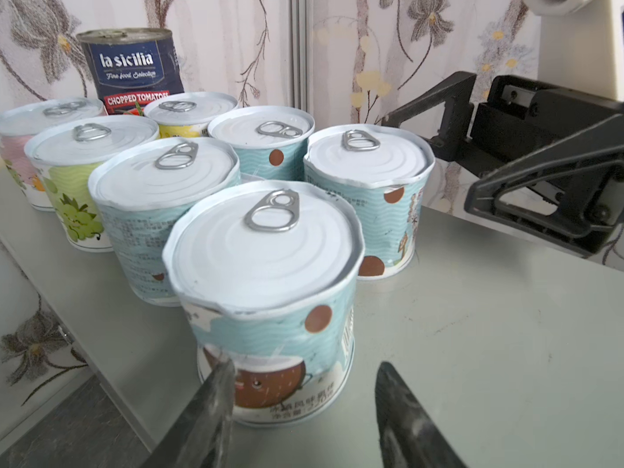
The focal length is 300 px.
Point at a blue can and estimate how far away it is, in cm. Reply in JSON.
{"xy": [131, 56], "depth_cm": 23.6}
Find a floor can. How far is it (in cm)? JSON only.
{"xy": [370, 163], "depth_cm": 16.0}
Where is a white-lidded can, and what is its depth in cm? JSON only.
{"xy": [263, 250], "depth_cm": 10.6}
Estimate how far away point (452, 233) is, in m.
0.21
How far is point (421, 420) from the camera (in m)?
0.07
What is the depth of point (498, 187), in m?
0.14
